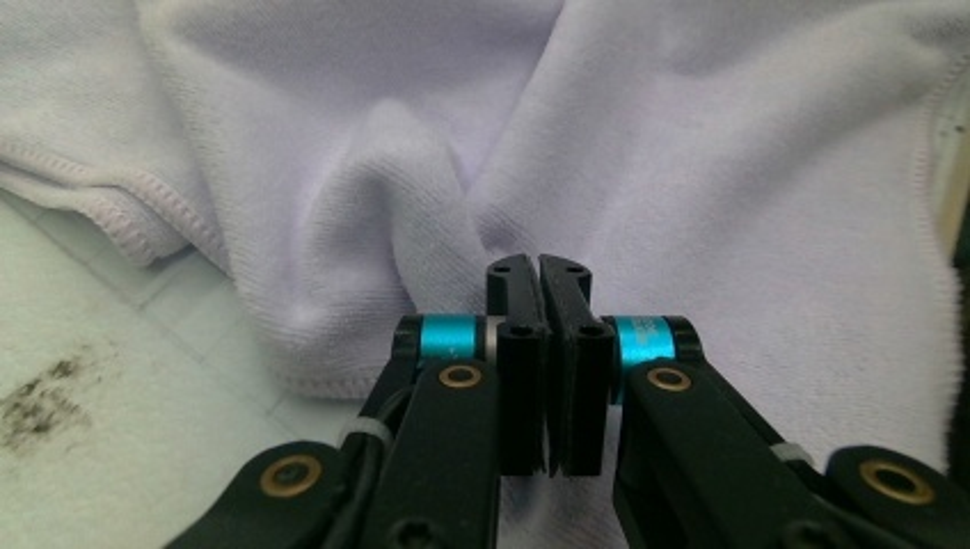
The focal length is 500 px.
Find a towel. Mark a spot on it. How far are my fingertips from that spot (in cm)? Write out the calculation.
Where the fingertips would meet: at (527, 307), depth ~ 11.4 cm
Towel: at (543, 138), depth ~ 13.5 cm
Forward = object depth - fingertip depth = 13.5 - 11.4 = 2.1 cm
Right of the fingertips ~ 0.6 cm
Down from the fingertips ~ -4.4 cm
Total distance = sqrt(forward**2 + right**2 + down**2) = sqrt(2.1**2 + 0.6**2 + (-4.4)**2) = 4.9 cm
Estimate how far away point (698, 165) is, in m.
0.142
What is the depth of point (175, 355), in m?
0.124
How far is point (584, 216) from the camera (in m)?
0.136
